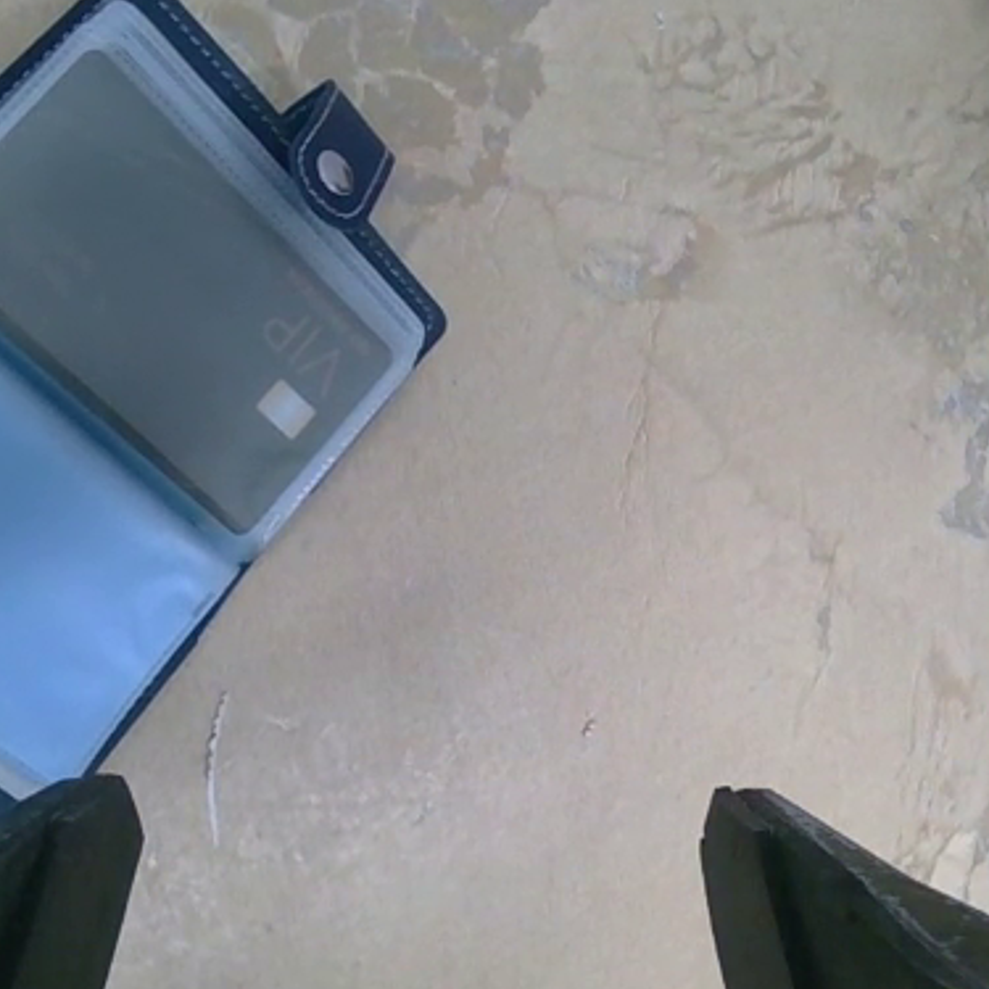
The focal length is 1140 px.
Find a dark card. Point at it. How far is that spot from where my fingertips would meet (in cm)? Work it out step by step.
Where the fingertips would meet: at (415, 808), depth ≈ 14.8 cm
Dark card: at (98, 241), depth ≈ 22.1 cm
Ahead = object depth − fingertip depth = 22.1 − 14.8 = 7.3 cm
Right of the fingertips ≈ -6.6 cm
Down from the fingertips ≈ -9.9 cm
Straight-line distance = √(ahead² + right² + down²) = √(7.3² + (-6.6)² + (-9.9)²) = 14.0 cm
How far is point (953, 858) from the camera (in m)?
0.415
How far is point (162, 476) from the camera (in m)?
0.235
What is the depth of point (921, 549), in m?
0.388
